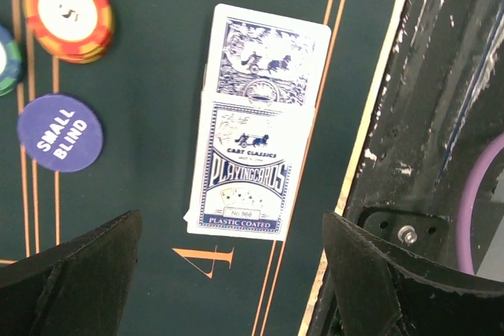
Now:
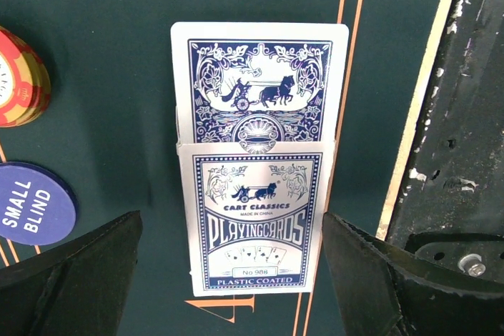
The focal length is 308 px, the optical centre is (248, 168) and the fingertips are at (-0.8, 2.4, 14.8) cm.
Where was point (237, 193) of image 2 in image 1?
[239, 138]
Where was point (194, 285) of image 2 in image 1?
[189, 221]
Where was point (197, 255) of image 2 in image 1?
[198, 190]
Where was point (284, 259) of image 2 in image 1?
[266, 205]
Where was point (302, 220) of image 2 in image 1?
[284, 170]
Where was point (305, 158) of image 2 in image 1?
[292, 118]
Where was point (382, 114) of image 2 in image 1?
[348, 97]
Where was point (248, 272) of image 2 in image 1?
[236, 212]
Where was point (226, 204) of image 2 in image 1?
[230, 146]
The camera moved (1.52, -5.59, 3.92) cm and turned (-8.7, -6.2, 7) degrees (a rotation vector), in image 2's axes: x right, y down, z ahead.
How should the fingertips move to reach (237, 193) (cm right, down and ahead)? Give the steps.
In image 1: (239, 138)
Lens distortion: small
Corrected for the turn = (239, 138) rotated by (8.7, 6.2, -7) degrees = (266, 89)
Disparity in y = 89 - 193 = -104 px
Pixels from centre = 89 - 168 = -79 px
Depth = (focal length × move down - pixels from centre × move ahead) / disparity = (308 × (-5.59) - (-79) × 3.92) / (-104) = (-1721.72 - (-309.68)) / (-104) = -1412.04 / (-104) = 13.6 cm
Right of the camera = (x - centre x) × depth / focal length = (237 - 248) × 13.6 / 308 = -0.5 cm
Down from the camera = (y - centre y) × depth / focal length = (193 - 168) × 13.6 / 308 = 1.1 cm
Offset = (right, down, depth) - fingertips = (-0.5, 1.1, 13.6) - (-0.8, 2.4, 14.8) = (0.3, -1.3, -1.2) cm
If I closed now, would that point be between the fingertips? maybe
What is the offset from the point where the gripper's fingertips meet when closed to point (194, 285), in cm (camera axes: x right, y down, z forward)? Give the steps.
In image 1: (189, 221)
Lens distortion: small
Corrected for the turn = (189, 221) rotated by (8.7, 6.2, -7) degrees = (227, 178)
Disparity in y = 178 - 285 = -107 px
Pixels from centre = 178 - 168 = 10 px
Depth = (focal length × move down - pixels from centre × move ahead) / disparity = (308 × (-5.59) - 10 × 3.92) / (-107) = (-1721.72 - 39.2) / (-107) = -1760.92 / (-107) = 16.5 cm
Right of the camera = (x - centre x) × depth / focal length = (194 - 248) × 16.5 / 308 = -2.9 cm
Down from the camera = (y - centre y) × depth / focal length = (285 - 168) × 16.5 / 308 = 6.3 cm
Offset = (right, down, depth) - fingertips = (-2.9, 6.3, 16.5) - (-0.8, 2.4, 14.8) = (-2.1, 3.9, 1.7) cm
If I closed now, would that point be between the fingertips? no
